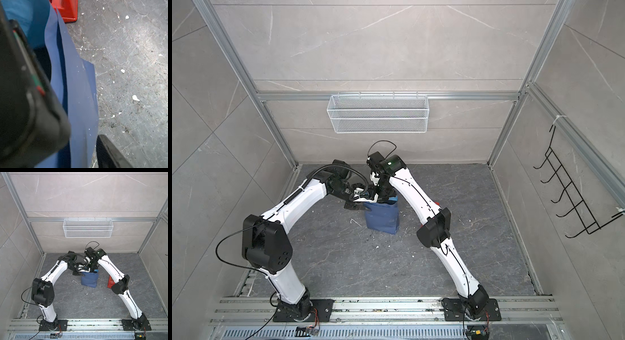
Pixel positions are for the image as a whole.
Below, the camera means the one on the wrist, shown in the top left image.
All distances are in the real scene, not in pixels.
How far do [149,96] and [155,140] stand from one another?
0.226ft

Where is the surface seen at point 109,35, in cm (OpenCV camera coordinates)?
(5.3, -9.9, 29.0)

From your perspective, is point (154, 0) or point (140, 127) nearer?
point (140, 127)

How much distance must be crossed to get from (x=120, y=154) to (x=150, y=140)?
209 mm

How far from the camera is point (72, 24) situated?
0.302 meters

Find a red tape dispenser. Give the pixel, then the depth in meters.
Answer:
[63,2], 0.253 meters

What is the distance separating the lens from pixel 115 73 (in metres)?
0.276

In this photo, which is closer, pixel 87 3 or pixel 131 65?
pixel 131 65

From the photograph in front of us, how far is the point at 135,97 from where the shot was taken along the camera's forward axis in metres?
0.267

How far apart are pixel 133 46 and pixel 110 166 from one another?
0.253m

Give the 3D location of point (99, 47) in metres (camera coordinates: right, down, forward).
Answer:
(0.031, -0.076, 0.287)

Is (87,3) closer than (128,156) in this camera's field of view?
No

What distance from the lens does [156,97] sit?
0.265 meters

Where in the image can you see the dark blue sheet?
(81, 102)

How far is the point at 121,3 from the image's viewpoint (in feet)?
0.986

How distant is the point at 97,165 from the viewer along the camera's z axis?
0.092 m

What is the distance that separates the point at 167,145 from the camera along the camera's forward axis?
0.252m

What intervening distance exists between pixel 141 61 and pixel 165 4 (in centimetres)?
12.5

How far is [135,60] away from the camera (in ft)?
0.911
